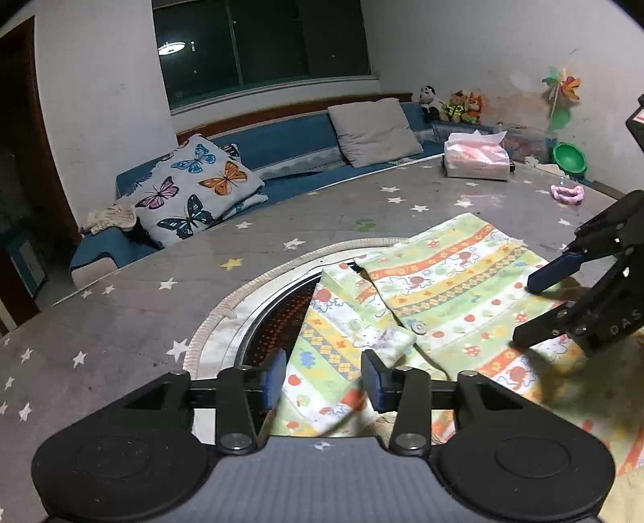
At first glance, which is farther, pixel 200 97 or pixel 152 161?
pixel 200 97

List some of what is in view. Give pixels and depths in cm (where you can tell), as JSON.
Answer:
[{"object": "butterfly pillow", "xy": [193, 189], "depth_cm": 124.4}, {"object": "pink ring", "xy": [568, 195]}, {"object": "tissue pack", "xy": [477, 159], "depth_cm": 45.0}, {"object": "green bowl", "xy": [570, 157]}]

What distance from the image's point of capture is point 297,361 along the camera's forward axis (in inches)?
8.16

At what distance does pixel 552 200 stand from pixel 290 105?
206.8cm

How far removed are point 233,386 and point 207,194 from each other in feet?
4.428

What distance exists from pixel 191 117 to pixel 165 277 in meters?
2.054

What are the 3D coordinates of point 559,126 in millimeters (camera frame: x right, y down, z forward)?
(1534, -1021, 1287)

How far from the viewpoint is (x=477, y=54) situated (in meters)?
1.511

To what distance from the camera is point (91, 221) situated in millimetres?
1019

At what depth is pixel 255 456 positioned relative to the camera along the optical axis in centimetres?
5.4

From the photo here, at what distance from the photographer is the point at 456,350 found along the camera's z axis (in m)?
0.191

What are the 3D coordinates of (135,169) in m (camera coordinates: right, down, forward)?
(-1.051, -0.633, 1.348)

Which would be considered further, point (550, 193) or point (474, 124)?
point (474, 124)

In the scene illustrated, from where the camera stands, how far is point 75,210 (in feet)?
4.252

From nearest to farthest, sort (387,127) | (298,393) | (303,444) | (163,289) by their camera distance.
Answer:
1. (303,444)
2. (298,393)
3. (163,289)
4. (387,127)

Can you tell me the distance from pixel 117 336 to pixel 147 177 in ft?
4.342

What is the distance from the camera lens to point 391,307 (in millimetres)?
235

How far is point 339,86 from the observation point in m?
2.319
